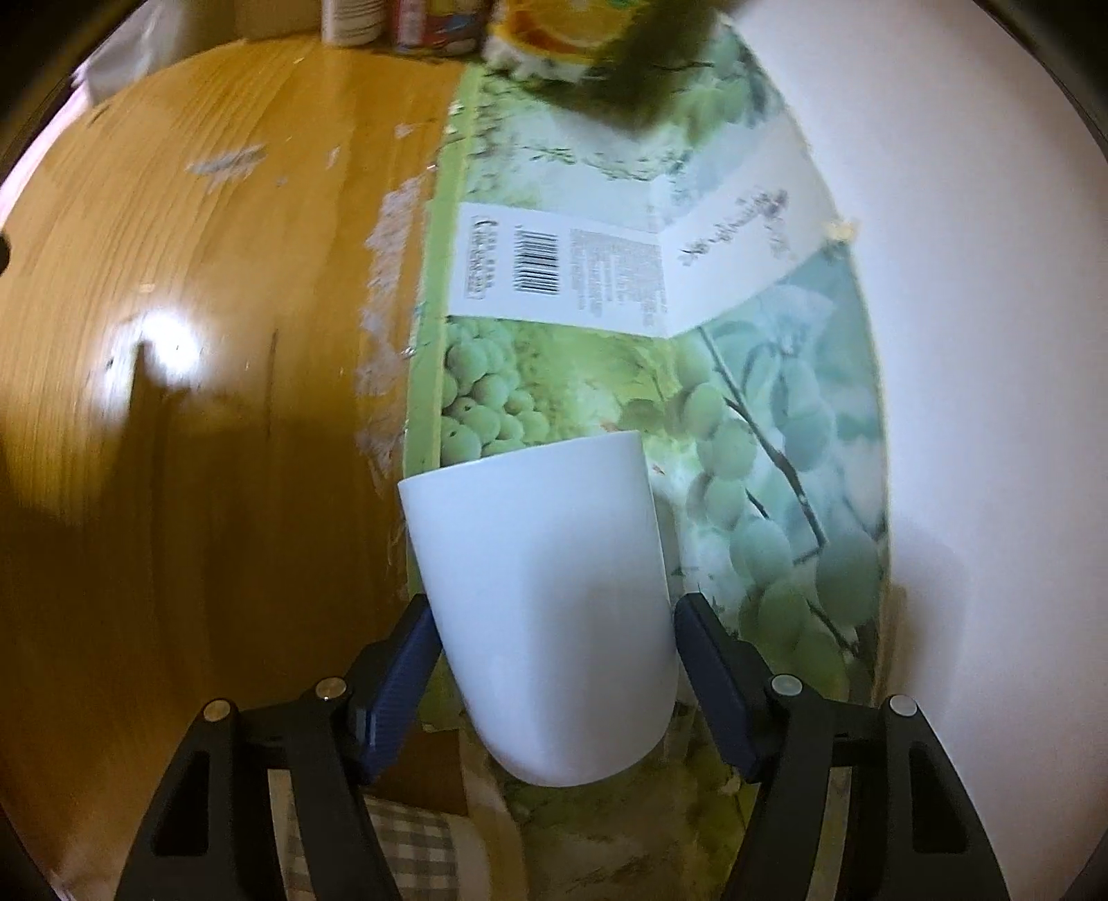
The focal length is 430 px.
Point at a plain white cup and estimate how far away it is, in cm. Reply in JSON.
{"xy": [537, 545], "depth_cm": 8.5}
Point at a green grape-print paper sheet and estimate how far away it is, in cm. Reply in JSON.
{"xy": [748, 392], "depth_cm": 13.4}
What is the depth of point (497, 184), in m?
0.155
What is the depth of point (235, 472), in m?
0.119
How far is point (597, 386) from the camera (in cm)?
16.3
